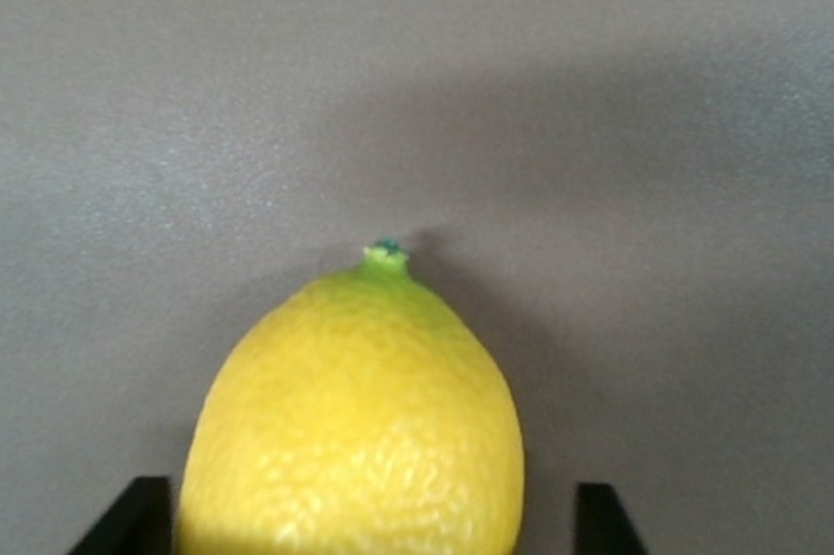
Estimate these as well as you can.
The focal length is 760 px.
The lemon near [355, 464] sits 2 in from the gripper's fingertips.
